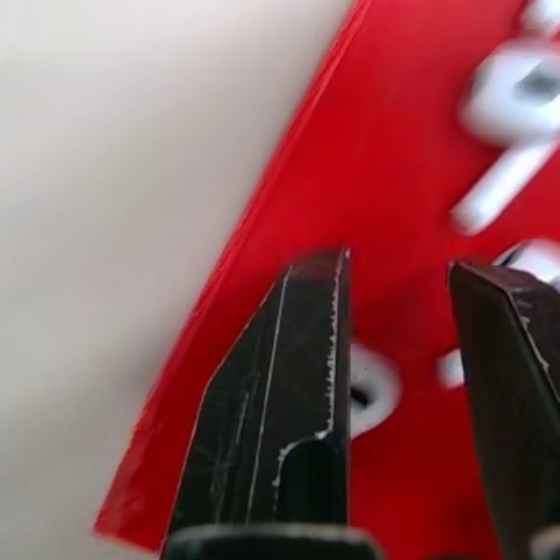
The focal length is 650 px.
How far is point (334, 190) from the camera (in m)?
0.11
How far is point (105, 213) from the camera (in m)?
0.11
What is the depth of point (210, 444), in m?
0.06
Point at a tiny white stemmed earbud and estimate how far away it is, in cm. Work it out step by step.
Pixel: (536, 87)
Edges: (467, 103), (546, 161)
Size in pixels = sqrt((546 - 467)^2 + (161 - 103)^2) = 98 px
Physical size ≈ 1.6 cm
Depth = focal length * physical size / size in pixels = 650 * 1.6 / 98 = 10.6 cm
